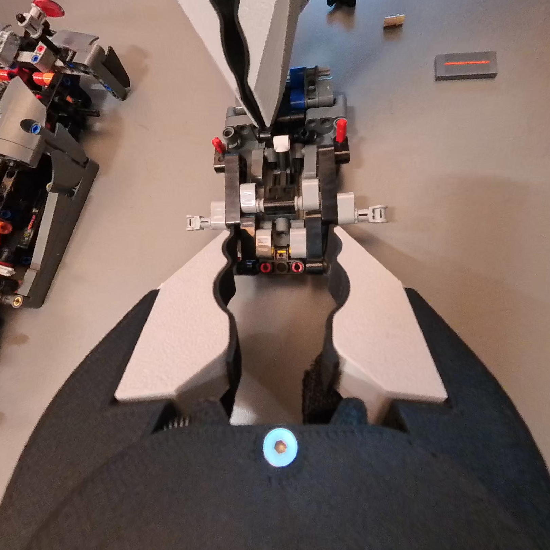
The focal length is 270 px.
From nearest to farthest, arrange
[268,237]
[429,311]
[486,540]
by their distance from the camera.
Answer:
[486,540], [429,311], [268,237]

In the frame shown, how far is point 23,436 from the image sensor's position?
165 mm

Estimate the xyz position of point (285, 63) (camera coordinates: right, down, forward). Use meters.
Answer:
(0.005, -0.099, 0.121)

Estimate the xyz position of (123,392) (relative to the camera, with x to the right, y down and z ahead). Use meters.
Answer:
(-0.034, 0.026, 0.065)

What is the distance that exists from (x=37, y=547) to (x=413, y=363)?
0.245ft

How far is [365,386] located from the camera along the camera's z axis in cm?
6.5

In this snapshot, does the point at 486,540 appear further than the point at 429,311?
No

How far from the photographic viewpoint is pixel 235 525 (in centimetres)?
4.4

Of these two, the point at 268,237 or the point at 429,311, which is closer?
the point at 429,311

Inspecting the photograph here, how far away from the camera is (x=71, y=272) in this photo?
0.587 feet

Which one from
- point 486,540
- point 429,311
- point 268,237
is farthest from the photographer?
point 268,237

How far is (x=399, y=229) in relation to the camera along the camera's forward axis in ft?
0.474

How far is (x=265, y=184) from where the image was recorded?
157mm

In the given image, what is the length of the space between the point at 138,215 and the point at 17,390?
0.124 meters

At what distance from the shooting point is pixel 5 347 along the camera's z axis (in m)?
0.178

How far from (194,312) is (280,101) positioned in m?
0.119

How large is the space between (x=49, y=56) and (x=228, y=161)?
16.0cm

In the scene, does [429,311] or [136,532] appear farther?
[429,311]

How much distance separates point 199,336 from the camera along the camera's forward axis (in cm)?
7.7

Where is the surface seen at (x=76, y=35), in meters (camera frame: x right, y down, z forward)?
(-0.130, -0.159, 0.174)

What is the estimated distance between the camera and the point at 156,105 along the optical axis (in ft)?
0.626

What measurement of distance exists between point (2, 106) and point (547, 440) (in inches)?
12.36

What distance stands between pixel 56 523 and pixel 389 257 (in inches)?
5.66
